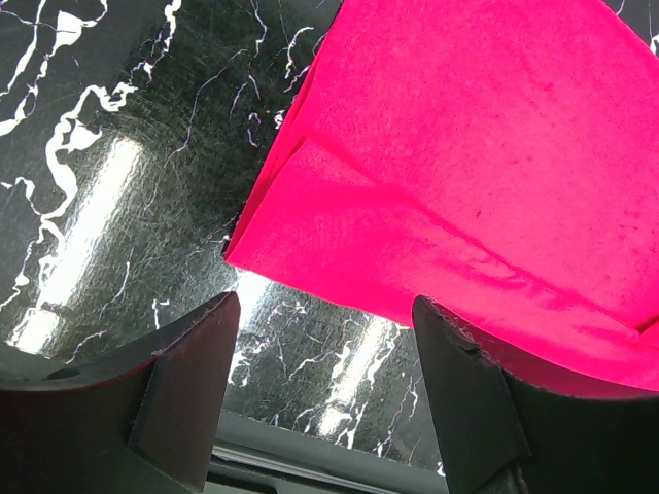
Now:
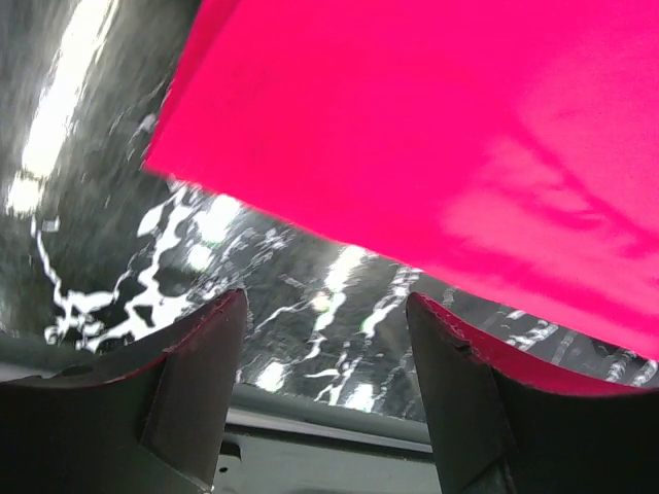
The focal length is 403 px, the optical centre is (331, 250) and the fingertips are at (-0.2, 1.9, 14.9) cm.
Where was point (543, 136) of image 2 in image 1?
[468, 229]
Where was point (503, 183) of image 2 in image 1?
[446, 261]
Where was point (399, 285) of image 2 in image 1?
[388, 340]
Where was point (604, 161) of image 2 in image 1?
[514, 242]
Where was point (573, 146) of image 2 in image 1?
[489, 234]
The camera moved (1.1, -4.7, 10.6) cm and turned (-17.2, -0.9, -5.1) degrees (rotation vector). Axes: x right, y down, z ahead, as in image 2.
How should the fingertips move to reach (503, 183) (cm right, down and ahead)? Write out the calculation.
Match in image 1: (446, 261)
Lens distortion: small
Corrected for the turn = (446, 261) rotated by (17.2, 0.9, 5.1) degrees = (461, 148)
Disparity in x = 461 - 503 = -42 px
Pixels from centre = 461 - 331 = 130 px
Depth = (focal length · move right - pixels from centre · move ahead) / disparity = (403 · 1.1 - 130 · 10.6) / (-42) = (443.3 - 1378) / (-42) = -934.7 / (-42) = 22.3 cm
Right of the camera = (x - centre x) · depth / focal length = (503 - 331) · 22.3 / 403 = 9.5 cm
Down from the camera = (y - centre y) · depth / focal length = (183 - 250) · 22.3 / 403 = -3.7 cm
Offset = (right, down, depth) - fingertips = (9.5, -3.7, 22.3) - (-0.2, 1.9, 14.9) = (9.7, -5.6, 7.4) cm
Between the fingers? no
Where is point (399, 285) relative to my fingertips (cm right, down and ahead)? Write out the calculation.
Match in image 1: (388, 340)
Lens distortion: small
Corrected for the turn = (388, 340) rotated by (17.2, 0.9, 5.1) degrees = (390, 223)
Disparity in y = 223 - 285 = -62 px
Pixels from centre = 223 - 250 = -27 px
Depth = (focal length · move down - pixels from centre · move ahead) / disparity = (403 · (-4.7) - (-27) · 10.6) / (-62) = (-1894.1 - (-286.2)) / (-62) = -1607.9 / (-62) = 25.9 cm
Right of the camera = (x - centre x) · depth / focal length = (399 - 331) · 25.9 / 403 = 4.4 cm
Down from the camera = (y - centre y) · depth / focal length = (285 - 250) · 25.9 / 403 = 2.2 cm
Offset = (right, down, depth) - fingertips = (4.4, 2.2, 25.9) - (-0.2, 1.9, 14.9) = (4.6, 0.3, 11.0) cm
Between the fingers? no
